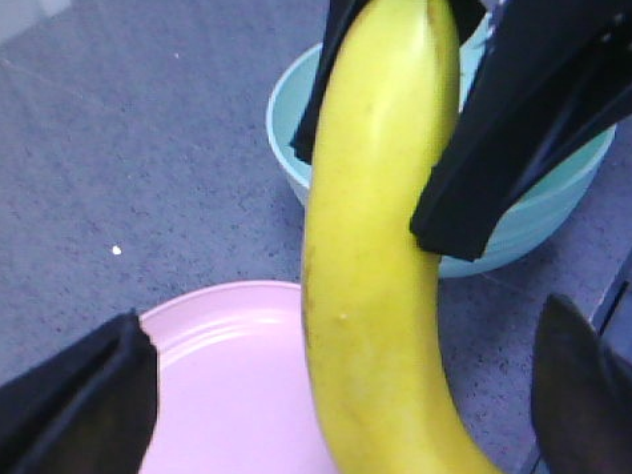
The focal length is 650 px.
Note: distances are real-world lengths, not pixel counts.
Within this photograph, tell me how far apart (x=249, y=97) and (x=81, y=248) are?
196 millimetres

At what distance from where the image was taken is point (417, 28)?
160mm

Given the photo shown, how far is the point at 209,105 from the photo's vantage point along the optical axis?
0.573m

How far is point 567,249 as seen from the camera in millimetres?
405

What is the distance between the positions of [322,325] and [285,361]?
0.693 feet

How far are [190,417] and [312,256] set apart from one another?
22.2 cm

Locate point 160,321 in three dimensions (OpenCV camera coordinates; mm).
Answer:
(-89, 48, 385)

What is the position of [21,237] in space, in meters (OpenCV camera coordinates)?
(-0.211, 0.000, 0.489)

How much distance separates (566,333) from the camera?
0.105 m

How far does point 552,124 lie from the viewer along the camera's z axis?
15.9 cm

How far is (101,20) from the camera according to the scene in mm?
714

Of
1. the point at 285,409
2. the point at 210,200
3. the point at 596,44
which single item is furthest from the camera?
the point at 210,200

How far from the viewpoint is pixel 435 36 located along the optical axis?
16.0 centimetres

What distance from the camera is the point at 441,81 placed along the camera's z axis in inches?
6.22

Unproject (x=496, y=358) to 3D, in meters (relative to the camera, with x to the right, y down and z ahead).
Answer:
(0.101, 0.068, 0.360)

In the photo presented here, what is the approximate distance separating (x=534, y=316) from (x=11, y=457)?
0.339 m

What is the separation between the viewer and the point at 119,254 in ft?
1.516

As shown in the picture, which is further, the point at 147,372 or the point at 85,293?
the point at 85,293

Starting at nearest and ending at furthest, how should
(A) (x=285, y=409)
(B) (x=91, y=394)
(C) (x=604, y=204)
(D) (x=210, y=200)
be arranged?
(B) (x=91, y=394)
(A) (x=285, y=409)
(C) (x=604, y=204)
(D) (x=210, y=200)

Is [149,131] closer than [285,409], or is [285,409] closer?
[285,409]

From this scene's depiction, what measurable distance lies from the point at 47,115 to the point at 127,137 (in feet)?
0.307

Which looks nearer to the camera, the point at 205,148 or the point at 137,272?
the point at 137,272
